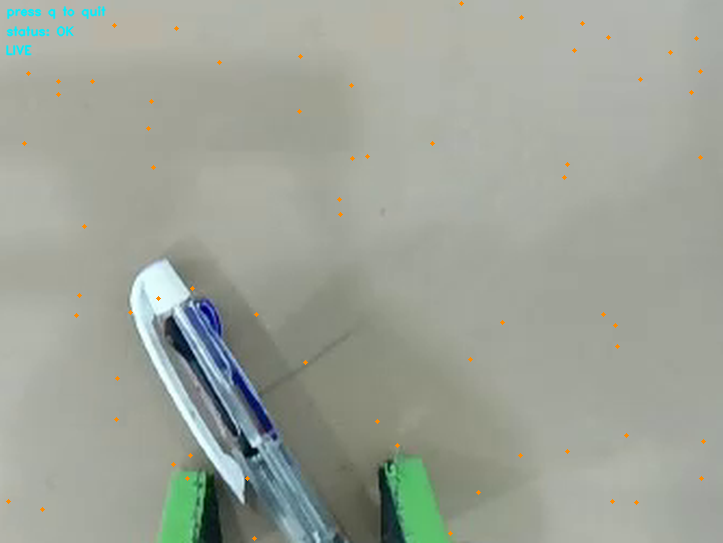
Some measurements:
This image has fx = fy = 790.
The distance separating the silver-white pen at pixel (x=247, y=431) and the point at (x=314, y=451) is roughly 0.018 metres.
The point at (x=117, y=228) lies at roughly 0.147 metres from the camera.
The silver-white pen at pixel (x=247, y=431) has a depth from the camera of 0.146 metres.
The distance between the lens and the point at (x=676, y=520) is 0.168 metres.
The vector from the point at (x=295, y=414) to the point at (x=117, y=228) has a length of 0.051 metres.
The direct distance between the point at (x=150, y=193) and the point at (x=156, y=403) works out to 0.042 metres.
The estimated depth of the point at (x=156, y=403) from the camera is 0.152 metres.
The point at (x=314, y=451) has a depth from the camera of 0.157 metres.
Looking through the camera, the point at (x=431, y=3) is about 0.146 metres away.
